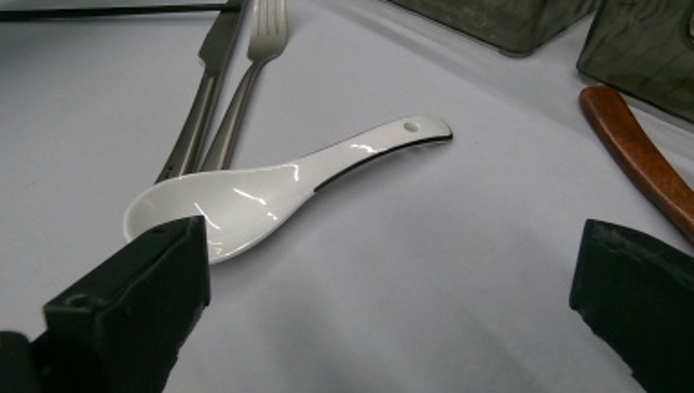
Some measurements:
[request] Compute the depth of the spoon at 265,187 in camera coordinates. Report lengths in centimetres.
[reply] approximately 15.3 cm
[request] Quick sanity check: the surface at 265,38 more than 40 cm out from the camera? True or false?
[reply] false
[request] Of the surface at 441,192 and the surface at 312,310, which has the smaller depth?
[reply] the surface at 312,310
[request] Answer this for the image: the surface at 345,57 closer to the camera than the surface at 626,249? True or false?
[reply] false
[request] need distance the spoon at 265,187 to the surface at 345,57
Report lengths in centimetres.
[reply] approximately 11.0 cm
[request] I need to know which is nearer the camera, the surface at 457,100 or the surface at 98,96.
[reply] the surface at 457,100
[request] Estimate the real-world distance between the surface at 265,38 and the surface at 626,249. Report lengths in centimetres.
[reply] approximately 22.8 cm
